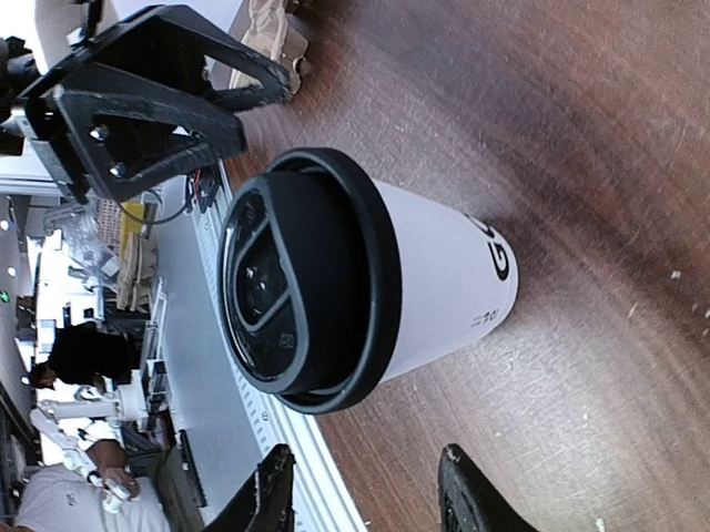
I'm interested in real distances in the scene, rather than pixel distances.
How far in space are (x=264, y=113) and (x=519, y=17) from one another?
0.29 m

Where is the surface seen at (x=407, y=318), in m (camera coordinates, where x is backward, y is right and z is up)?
(-0.105, 0.013, -0.016)

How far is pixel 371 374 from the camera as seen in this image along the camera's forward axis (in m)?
0.10

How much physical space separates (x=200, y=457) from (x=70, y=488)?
2.038ft

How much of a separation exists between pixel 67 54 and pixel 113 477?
1.01 m

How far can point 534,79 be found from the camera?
0.540 ft

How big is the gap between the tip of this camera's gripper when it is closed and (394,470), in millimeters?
167

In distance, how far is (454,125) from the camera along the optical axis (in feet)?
0.67

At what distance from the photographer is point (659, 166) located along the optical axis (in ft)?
0.40

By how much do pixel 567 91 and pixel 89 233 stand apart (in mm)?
1134

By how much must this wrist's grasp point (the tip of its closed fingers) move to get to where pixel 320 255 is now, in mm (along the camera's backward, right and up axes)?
(-1, -12, 56)

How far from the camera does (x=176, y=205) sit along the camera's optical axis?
646 mm

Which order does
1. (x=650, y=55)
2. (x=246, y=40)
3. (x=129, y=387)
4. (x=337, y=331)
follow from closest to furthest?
(x=337, y=331)
(x=650, y=55)
(x=246, y=40)
(x=129, y=387)

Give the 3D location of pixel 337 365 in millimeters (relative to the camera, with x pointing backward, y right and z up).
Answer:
(-99, -6, -28)

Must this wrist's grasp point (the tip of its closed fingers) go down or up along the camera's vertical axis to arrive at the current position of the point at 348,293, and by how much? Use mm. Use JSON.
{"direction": "up", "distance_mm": 47}

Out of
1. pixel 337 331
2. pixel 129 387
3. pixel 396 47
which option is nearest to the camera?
pixel 337 331

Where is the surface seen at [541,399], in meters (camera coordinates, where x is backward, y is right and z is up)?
(-0.161, 0.089, -0.067)

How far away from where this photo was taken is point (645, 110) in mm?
123

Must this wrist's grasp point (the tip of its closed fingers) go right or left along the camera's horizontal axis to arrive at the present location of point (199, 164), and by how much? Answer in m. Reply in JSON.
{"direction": "left", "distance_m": 0.067}

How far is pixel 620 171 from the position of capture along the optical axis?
13.5 centimetres

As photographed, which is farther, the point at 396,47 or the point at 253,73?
the point at 396,47

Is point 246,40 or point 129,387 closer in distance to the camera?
point 246,40

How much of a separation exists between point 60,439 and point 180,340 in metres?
0.56

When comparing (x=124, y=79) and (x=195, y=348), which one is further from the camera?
(x=195, y=348)

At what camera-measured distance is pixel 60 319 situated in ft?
9.32

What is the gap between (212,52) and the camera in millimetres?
145

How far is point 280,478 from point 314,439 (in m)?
0.25
